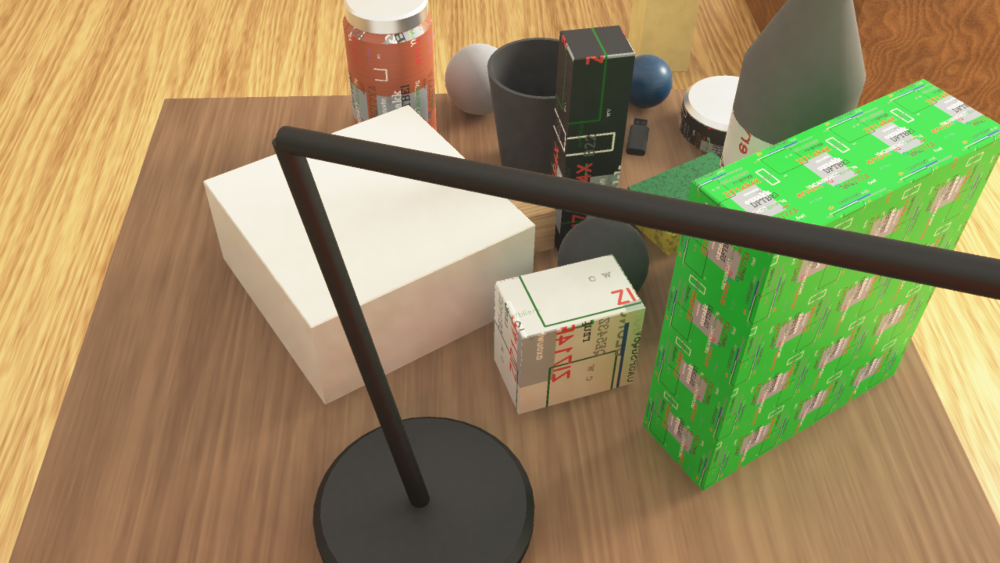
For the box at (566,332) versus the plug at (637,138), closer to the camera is the box.
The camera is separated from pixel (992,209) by 1903 mm.
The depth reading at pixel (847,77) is 577 mm.
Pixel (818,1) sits 557 mm from the camera.
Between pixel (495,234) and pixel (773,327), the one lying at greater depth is pixel (495,234).
